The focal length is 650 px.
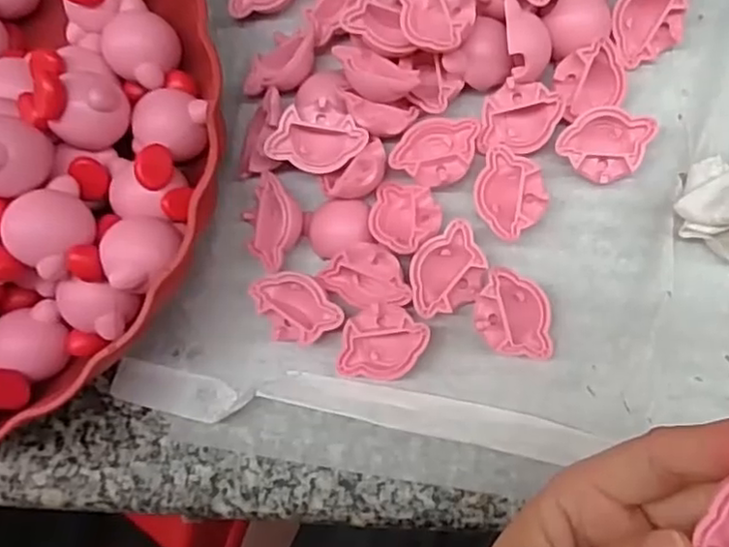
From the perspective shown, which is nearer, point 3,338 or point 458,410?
point 458,410

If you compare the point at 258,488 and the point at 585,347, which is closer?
the point at 585,347

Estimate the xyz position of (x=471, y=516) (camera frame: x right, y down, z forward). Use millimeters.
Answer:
(41, 91, 244)

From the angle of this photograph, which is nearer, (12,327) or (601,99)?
(601,99)

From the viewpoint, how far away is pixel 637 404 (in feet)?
0.730

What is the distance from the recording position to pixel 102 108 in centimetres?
26.2

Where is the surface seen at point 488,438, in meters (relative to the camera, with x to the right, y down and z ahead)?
(0.047, 0.061, 0.239)

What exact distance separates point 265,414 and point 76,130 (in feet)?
0.424

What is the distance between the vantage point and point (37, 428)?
0.298 m

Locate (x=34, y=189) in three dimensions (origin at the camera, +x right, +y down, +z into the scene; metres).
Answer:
(-0.116, -0.031, 0.261)

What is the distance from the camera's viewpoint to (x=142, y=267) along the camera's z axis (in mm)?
250

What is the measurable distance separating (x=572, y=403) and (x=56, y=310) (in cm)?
19.9

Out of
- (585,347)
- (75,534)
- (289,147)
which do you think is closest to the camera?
(585,347)

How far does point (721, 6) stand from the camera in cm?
24.4

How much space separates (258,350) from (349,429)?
48mm

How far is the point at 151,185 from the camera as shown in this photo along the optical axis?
26.5cm

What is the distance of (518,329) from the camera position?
0.241 m

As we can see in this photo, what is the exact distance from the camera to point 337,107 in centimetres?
26.5

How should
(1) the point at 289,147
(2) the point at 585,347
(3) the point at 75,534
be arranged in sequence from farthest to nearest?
(3) the point at 75,534
(1) the point at 289,147
(2) the point at 585,347

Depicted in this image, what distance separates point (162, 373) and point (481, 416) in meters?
0.131

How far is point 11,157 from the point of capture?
249mm

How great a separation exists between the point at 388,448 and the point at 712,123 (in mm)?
179

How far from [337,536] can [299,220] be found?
0.209 m
